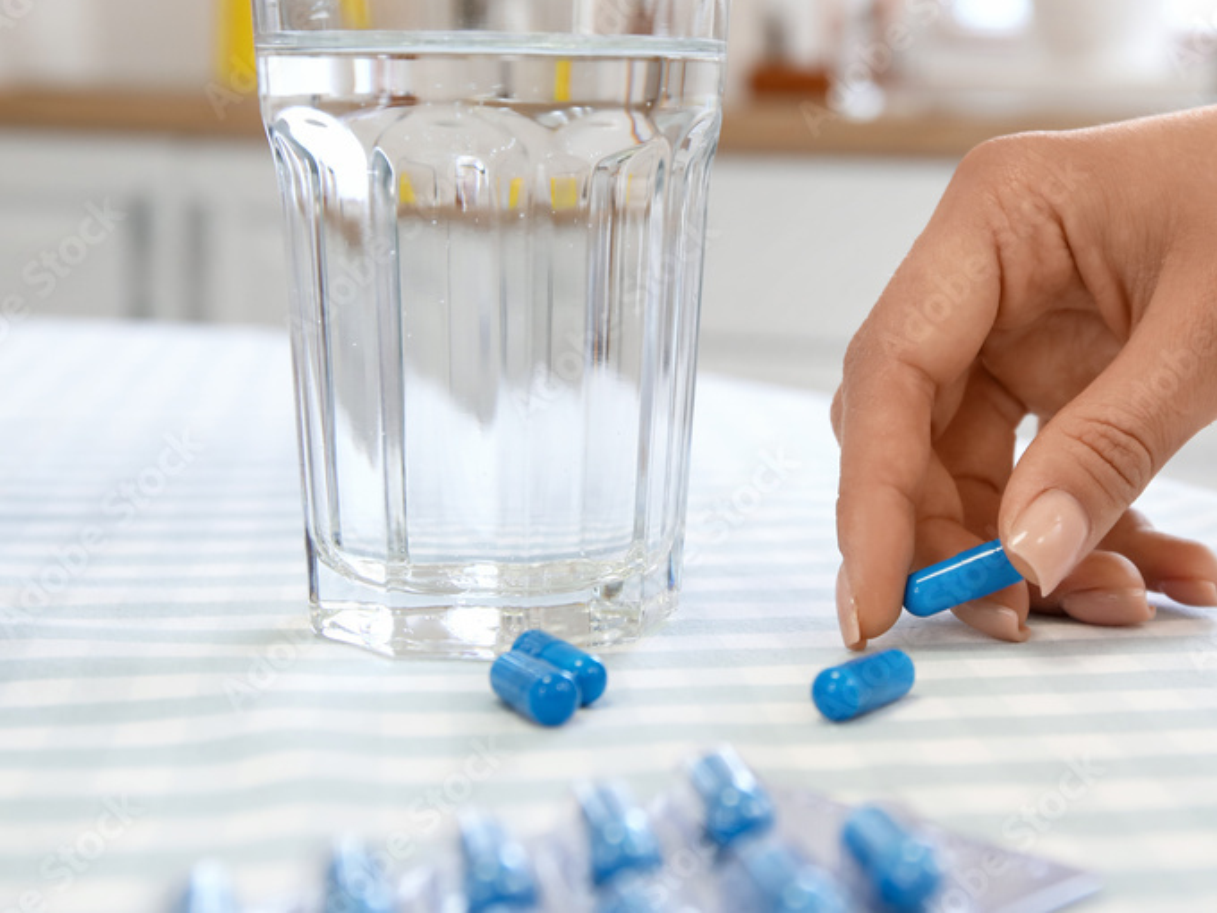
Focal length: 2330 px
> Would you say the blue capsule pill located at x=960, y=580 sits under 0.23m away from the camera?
Nope
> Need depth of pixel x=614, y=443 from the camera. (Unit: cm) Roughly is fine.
44cm
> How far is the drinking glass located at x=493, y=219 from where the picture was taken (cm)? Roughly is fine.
43cm
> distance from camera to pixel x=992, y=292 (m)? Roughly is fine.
0.48m
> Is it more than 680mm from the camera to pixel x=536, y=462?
Nope
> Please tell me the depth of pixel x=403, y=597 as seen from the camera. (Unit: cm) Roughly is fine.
42cm
